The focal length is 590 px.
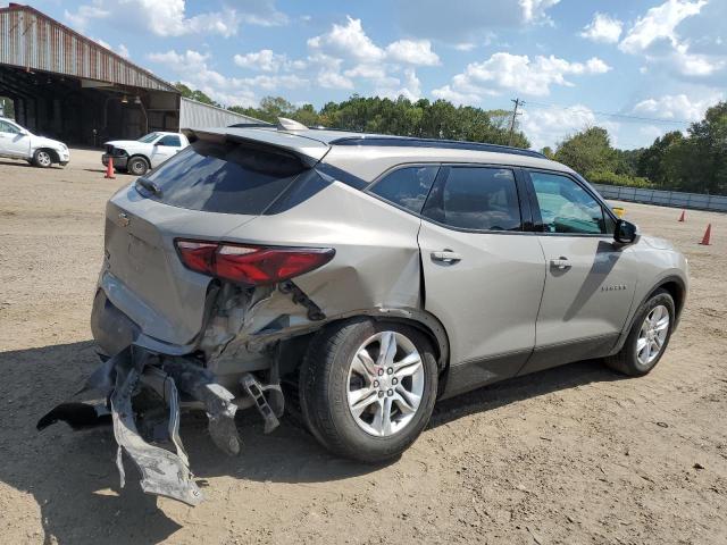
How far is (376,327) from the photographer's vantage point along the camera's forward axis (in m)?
3.16

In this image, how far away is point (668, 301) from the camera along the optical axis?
16.8ft

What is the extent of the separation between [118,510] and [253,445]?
86 cm

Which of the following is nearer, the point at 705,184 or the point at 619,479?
the point at 619,479

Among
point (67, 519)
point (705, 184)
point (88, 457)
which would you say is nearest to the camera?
point (67, 519)

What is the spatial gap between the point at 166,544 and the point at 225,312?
3.45 feet

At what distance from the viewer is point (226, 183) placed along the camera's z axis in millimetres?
3176

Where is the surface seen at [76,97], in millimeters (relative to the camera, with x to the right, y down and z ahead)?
(-24611, -15059, 50594)

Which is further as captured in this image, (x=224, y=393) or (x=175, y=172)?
(x=175, y=172)

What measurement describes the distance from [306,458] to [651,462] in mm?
2127

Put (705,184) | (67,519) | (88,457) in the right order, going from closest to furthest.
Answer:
(67,519)
(88,457)
(705,184)

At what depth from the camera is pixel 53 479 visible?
297 cm

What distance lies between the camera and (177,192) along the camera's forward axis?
329 centimetres

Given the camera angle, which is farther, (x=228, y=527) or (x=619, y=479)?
(x=619, y=479)

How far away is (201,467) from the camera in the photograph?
3.19 meters

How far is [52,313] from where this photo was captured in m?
5.35

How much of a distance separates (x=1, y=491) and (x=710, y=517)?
11.9 feet

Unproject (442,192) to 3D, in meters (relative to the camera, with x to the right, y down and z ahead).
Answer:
(0.47, -0.48, 3.53)

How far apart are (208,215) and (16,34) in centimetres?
3878

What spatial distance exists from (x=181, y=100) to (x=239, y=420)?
41.4 meters

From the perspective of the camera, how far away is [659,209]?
139 feet

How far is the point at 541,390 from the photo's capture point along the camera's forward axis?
15.3 ft

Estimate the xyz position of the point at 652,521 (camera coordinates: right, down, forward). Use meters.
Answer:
(1.50, 1.29, 3.05)
